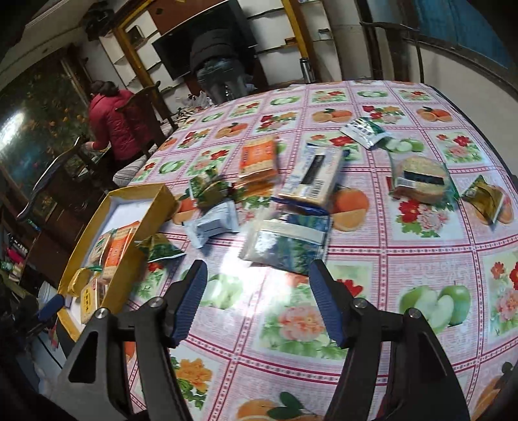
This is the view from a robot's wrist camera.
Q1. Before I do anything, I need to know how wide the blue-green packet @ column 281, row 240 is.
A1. That'd be about 0.059 m.

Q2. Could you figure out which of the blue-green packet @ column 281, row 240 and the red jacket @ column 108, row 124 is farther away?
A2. The farther one is the red jacket.

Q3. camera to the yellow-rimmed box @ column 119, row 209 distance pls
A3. Close to 0.394 m.

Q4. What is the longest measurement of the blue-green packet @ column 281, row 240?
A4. Somewhere around 0.083 m.

